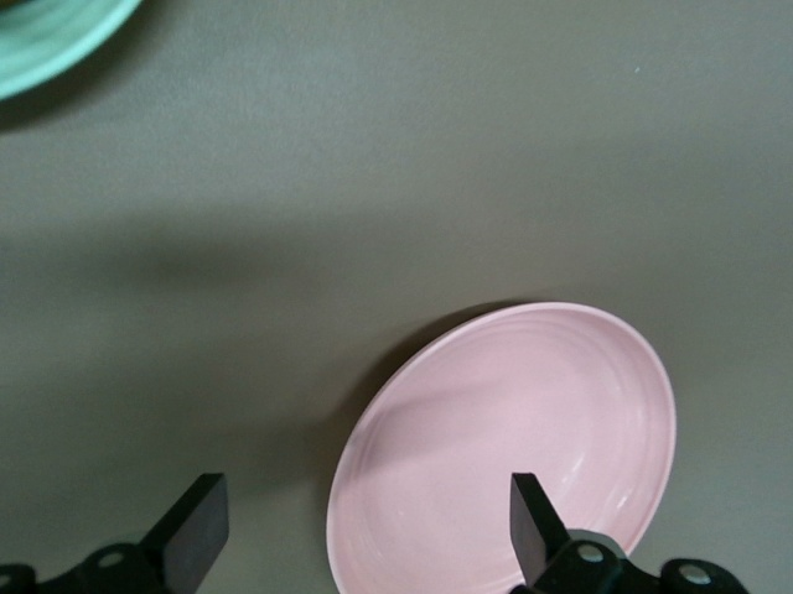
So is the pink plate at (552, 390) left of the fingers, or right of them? right
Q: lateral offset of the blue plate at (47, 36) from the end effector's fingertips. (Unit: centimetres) left 9.7 centimetres
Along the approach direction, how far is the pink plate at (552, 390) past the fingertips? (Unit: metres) roughly 0.096 metres
